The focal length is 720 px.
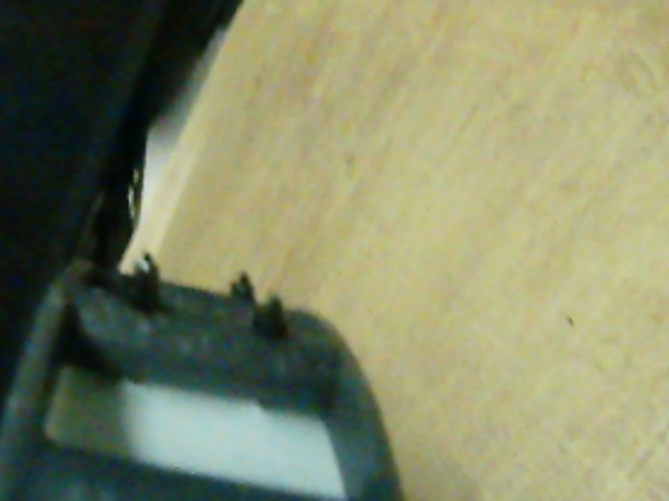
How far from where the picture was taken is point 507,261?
0.233 meters

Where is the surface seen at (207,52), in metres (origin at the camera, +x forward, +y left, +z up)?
(0.547, 0.104, 0.161)

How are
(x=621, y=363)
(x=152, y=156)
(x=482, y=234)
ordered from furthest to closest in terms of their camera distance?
1. (x=152, y=156)
2. (x=482, y=234)
3. (x=621, y=363)

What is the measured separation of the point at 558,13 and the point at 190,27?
0.352m

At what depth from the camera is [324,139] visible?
354 millimetres

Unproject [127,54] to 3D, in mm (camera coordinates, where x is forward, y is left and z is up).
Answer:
(511, 161, 153)

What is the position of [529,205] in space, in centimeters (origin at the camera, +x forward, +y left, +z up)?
(23.6, -5.9, 1.4)

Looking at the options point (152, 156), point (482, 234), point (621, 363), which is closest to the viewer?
point (621, 363)

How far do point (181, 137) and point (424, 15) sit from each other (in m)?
0.262

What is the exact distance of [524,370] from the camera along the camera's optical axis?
0.212 meters

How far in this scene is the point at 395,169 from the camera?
0.979 ft

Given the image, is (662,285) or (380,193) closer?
(662,285)

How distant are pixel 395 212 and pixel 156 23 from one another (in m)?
0.324

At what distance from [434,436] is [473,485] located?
0.87 inches

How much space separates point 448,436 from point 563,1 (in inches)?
6.07

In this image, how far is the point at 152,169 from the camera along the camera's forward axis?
1.843 ft

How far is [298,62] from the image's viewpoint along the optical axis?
0.409 meters

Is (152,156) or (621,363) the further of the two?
(152,156)

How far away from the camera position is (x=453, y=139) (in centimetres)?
27.7

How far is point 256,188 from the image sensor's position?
39.4 centimetres

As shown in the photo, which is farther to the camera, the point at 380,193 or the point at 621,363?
the point at 380,193

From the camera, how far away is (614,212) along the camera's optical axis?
21.2cm

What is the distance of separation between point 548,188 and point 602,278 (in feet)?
0.125
